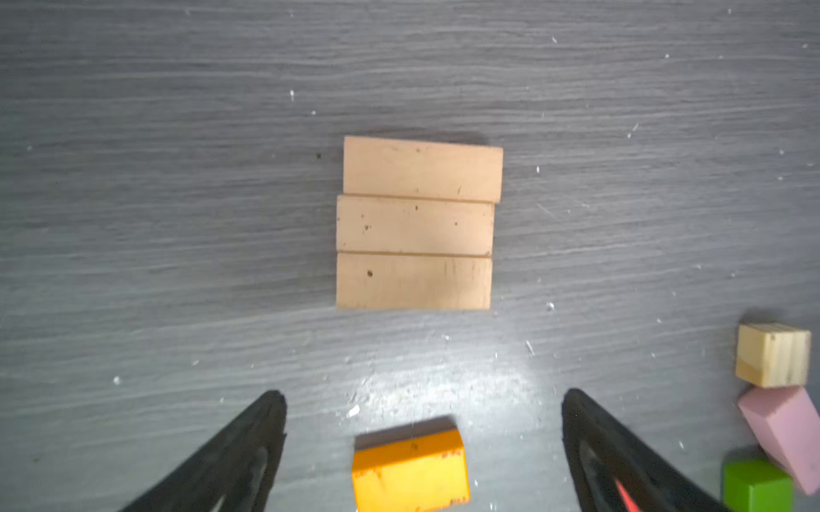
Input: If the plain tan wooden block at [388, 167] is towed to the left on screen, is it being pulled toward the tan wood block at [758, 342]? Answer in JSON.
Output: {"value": "no"}
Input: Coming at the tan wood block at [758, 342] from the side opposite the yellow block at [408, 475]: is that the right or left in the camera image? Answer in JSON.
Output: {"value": "right"}
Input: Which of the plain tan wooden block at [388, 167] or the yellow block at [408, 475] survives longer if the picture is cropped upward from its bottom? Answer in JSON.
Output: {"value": "the plain tan wooden block"}
